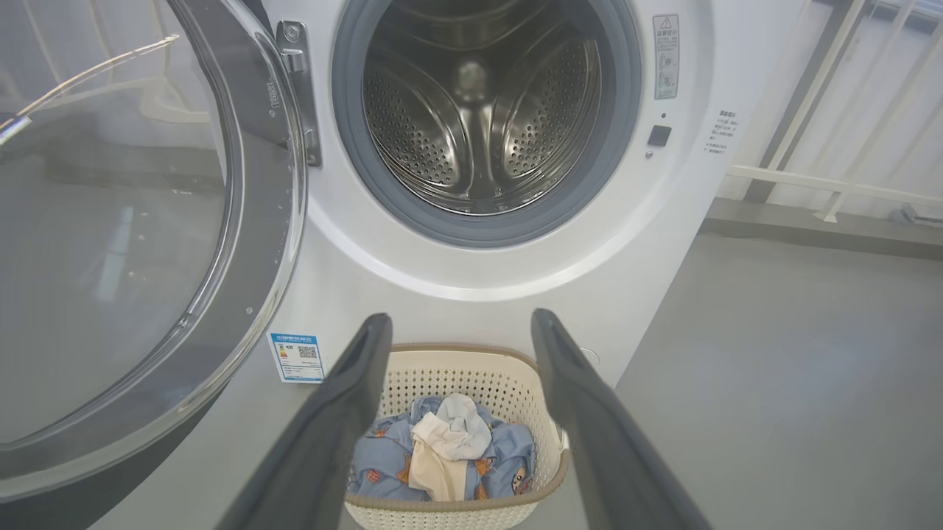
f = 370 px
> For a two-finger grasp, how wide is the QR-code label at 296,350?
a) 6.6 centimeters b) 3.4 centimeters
a
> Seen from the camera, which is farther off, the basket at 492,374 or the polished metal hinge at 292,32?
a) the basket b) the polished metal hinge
a
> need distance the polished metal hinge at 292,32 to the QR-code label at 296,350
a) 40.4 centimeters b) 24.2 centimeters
a
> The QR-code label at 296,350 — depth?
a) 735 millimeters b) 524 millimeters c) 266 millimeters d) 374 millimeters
b
